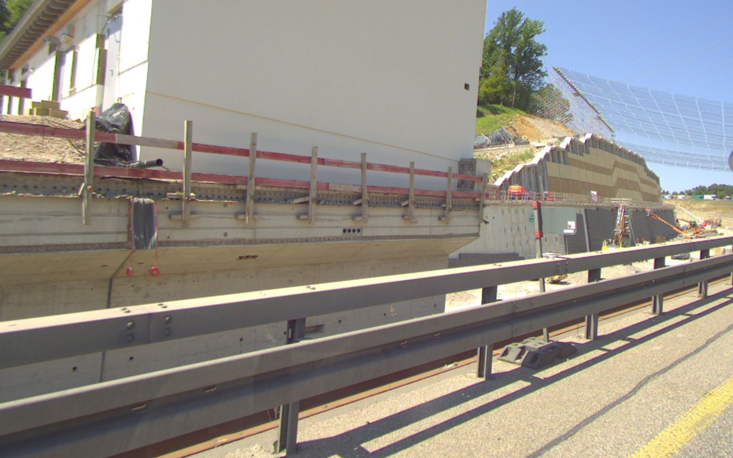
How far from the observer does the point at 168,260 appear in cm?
933

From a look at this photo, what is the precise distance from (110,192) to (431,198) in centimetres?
810

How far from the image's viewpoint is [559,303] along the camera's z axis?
36.5 meters

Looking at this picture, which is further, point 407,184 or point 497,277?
point 497,277

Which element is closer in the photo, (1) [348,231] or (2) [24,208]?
(2) [24,208]

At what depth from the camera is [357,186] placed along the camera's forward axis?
11566mm

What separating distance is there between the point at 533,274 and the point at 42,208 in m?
48.4

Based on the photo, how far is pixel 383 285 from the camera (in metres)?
14.1

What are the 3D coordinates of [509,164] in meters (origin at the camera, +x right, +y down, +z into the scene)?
(21.75, -9.47, 76.15)

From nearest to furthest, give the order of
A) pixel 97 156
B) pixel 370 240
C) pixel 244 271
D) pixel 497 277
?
pixel 97 156, pixel 244 271, pixel 370 240, pixel 497 277

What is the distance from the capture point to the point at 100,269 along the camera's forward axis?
8.70 meters

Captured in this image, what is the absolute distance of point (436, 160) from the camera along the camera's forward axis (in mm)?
14508

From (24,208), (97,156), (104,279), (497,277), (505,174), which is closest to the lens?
(24,208)

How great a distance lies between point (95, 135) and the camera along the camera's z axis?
7808 millimetres

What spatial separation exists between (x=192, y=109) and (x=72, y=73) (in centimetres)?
610

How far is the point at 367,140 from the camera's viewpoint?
12.6 metres

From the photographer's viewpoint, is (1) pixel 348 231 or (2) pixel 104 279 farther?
(1) pixel 348 231

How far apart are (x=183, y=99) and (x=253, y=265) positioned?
12.3ft

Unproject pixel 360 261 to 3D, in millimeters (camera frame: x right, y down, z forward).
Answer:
(-156, 833, 13450)

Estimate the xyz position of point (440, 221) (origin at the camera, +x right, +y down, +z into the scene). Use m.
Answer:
(2.02, -0.19, 13.84)

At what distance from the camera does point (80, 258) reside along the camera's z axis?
8102mm

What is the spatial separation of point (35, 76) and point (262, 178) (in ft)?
41.4

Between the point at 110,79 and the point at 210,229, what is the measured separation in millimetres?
4586
